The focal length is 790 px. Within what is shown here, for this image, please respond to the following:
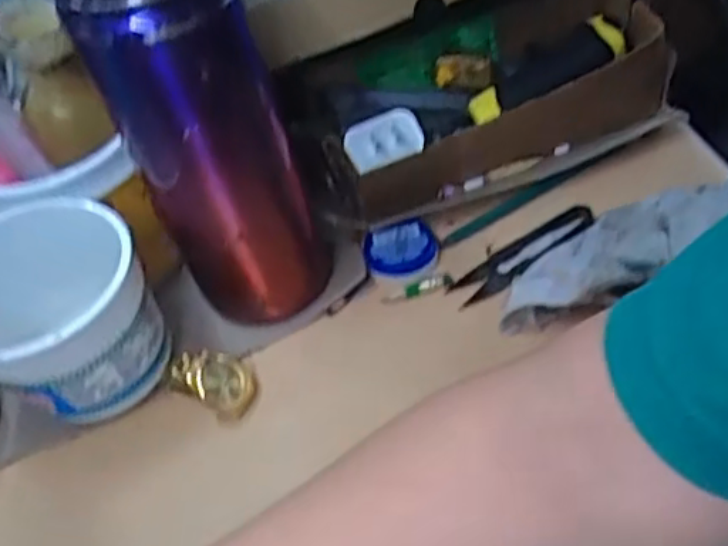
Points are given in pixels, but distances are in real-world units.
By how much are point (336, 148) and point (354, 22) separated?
0.071 meters

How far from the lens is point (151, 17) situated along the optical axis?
33.5cm

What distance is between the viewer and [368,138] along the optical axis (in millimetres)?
450

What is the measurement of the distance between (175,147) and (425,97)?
0.535ft

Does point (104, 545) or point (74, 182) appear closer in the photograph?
point (104, 545)

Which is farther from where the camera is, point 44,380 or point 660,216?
point 660,216

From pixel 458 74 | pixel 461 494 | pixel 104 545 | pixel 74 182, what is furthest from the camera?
pixel 458 74

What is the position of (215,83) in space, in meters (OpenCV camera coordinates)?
(-0.060, -0.079, 0.360)

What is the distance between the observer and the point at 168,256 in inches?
18.29

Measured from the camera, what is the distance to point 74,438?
42.3 cm

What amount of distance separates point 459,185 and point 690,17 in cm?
36.4

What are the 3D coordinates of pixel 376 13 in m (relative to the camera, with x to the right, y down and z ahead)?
(0.010, -0.142, 0.456)

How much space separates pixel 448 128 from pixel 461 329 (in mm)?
130

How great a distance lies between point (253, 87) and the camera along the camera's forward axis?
0.390 m

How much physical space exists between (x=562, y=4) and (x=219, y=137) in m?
0.257

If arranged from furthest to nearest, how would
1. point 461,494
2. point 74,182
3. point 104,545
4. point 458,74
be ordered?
1. point 458,74
2. point 74,182
3. point 104,545
4. point 461,494

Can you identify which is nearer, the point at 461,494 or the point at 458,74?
the point at 461,494

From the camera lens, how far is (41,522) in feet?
1.262

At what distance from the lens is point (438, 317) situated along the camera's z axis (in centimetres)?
43.7

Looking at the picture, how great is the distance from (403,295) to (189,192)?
122mm

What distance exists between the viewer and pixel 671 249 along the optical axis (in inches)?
16.80

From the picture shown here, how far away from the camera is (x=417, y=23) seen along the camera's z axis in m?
0.477

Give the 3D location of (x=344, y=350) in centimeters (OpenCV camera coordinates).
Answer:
(-0.9, 4.2, 43.2)
